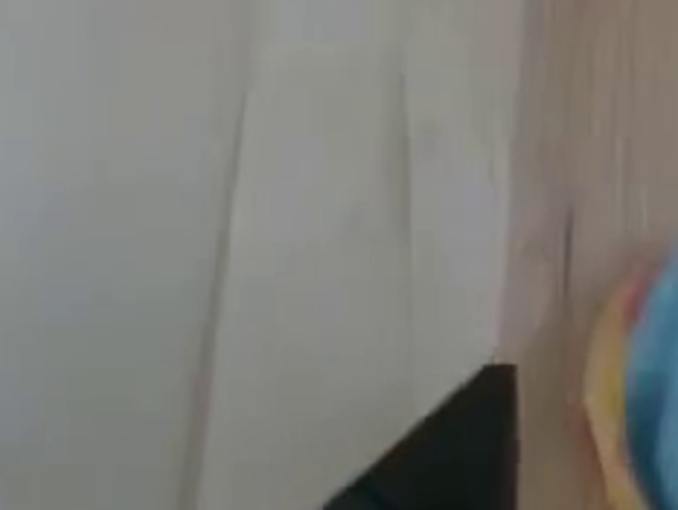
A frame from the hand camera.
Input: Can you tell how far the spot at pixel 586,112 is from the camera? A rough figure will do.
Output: Maybe 15 cm.
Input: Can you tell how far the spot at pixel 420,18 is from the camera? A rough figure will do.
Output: Maybe 16 cm.
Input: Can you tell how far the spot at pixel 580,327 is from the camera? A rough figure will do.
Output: Maybe 15 cm.
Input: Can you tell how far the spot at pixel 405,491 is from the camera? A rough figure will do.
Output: Maybe 7 cm.
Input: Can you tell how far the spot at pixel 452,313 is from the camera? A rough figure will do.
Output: Maybe 15 cm.
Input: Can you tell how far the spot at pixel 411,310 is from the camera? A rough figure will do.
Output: Maybe 15 cm.
